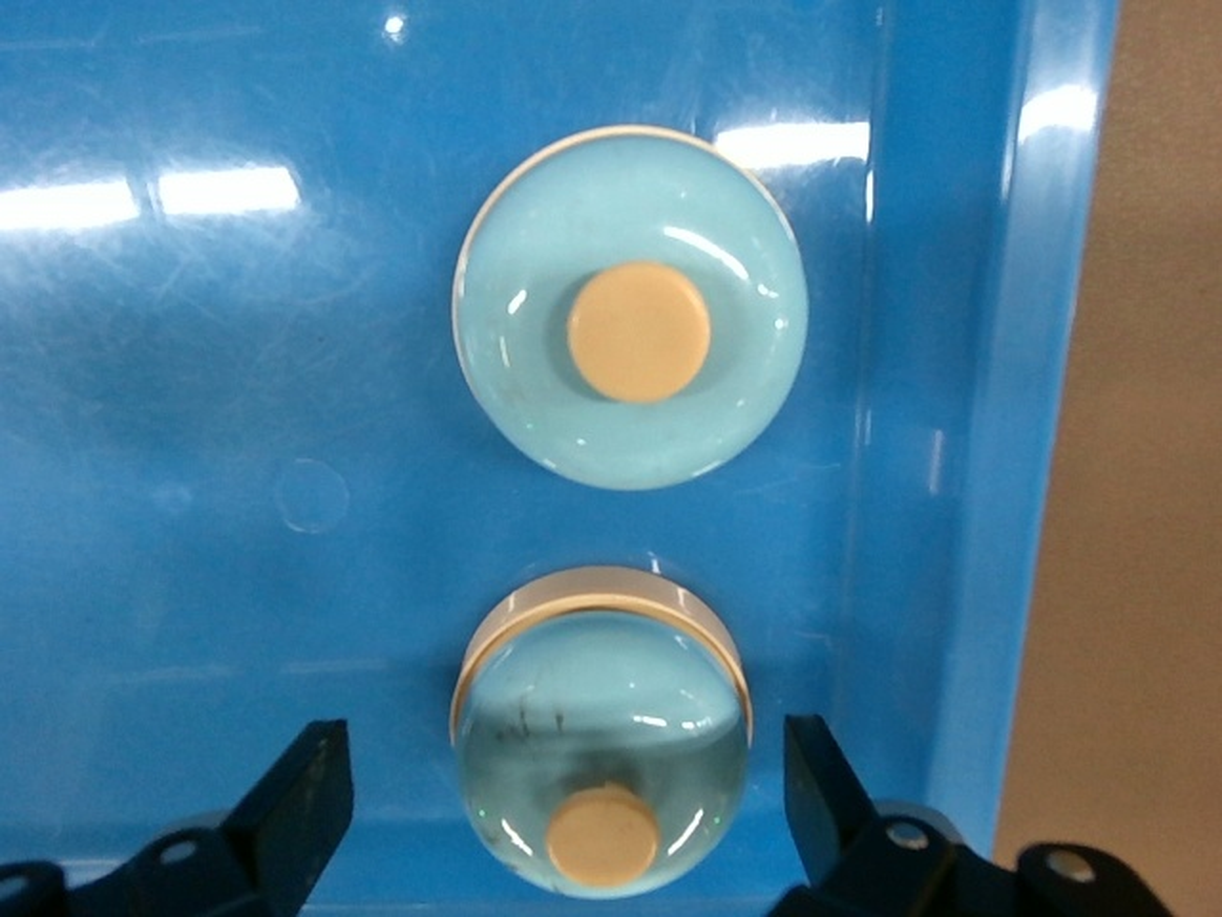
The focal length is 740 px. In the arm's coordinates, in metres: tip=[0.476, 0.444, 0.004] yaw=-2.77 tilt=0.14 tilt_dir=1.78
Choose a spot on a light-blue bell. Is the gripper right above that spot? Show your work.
Light-blue bell: at (604, 755)
Where the gripper would land: (567, 730)
Gap right in the picture ≈ 0.010 m
Gap up in the picture ≈ 0.017 m, after correcting for the viewing angle (in raw pixels, the point is below the landing spot)
Picture right, in the arm's axes = (cos(yaw), sin(yaw)) = (cos(-2.77), sin(-2.77)) = (-0.932, -0.363)
Picture up, in the arm's axes = (-sin(yaw), cos(yaw)) = (0.363, -0.932)
Move = gap right · picture right + gap up · picture up = 0.010 · (-0.932, -0.363) + 0.017 · (0.363, -0.932) = (-0.003, -0.019) m
Target = tip + move = (0.476, 0.444) + (-0.003, -0.019) = (0.473, 0.425) m
Length of the move = √((-0.003)² + (-0.019)²) = 0.019 m
Lined up (within 0.02 m)? 0.019 < 0.02, so yes
